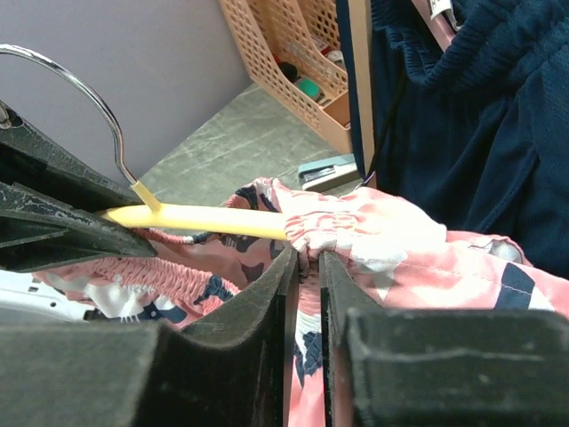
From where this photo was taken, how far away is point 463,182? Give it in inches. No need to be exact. 10
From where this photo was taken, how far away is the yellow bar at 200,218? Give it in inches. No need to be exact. 7
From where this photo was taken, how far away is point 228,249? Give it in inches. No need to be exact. 9
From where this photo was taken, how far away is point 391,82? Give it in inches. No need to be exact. 13
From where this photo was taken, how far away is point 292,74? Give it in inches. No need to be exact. 30
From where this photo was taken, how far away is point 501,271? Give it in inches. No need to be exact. 5
